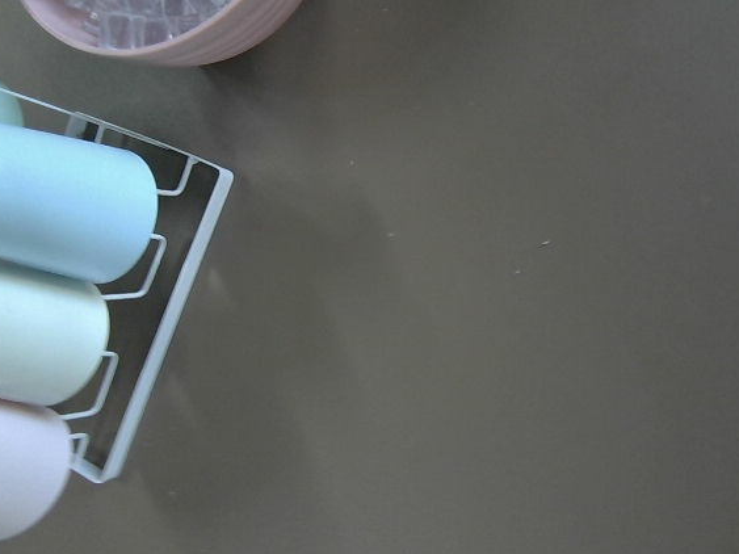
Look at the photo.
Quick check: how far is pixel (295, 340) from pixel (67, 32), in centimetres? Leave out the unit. 21.8
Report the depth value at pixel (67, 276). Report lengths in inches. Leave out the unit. 12.5
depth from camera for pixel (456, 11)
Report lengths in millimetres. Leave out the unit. 361
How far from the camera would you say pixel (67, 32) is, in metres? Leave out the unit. 0.339
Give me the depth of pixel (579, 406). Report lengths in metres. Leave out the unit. 0.332
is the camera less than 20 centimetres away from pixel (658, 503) No.
